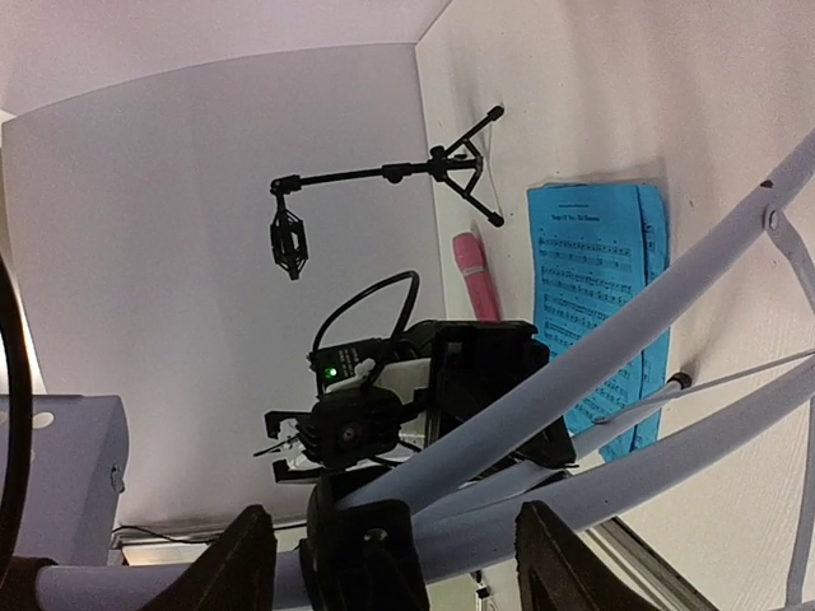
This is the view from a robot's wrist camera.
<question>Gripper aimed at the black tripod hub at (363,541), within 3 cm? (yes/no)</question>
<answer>yes</answer>
